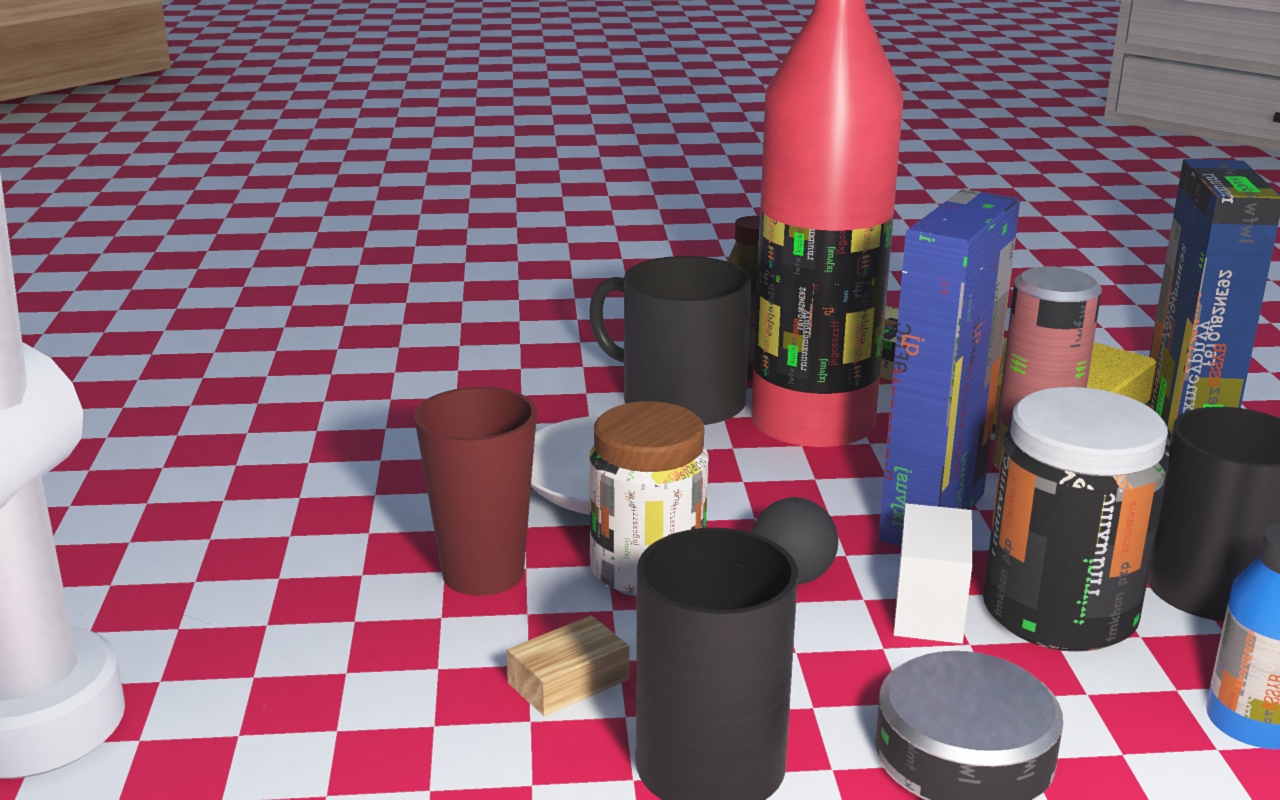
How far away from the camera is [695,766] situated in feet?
2.140

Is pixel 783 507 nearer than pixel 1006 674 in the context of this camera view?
No

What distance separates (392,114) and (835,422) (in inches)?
38.75

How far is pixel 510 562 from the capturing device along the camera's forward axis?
82.0 centimetres

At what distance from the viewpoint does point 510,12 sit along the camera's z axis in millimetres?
2384

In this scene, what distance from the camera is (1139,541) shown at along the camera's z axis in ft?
2.459

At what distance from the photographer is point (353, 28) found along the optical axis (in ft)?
7.410

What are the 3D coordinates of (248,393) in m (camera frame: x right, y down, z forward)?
(-0.286, -0.005, 1.063)

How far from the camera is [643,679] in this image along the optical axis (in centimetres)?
65.6

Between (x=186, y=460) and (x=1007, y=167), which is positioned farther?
(x=1007, y=167)

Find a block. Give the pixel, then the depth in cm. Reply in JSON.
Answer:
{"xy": [568, 665], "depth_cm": 72.8}

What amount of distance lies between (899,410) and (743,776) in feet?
0.874

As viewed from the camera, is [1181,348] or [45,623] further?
[1181,348]

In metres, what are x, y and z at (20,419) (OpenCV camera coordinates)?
(-0.269, 0.008, 0.631)

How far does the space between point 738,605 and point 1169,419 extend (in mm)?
453

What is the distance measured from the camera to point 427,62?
204.8 cm

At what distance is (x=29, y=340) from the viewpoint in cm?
114.8

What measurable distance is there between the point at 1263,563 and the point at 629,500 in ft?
1.046
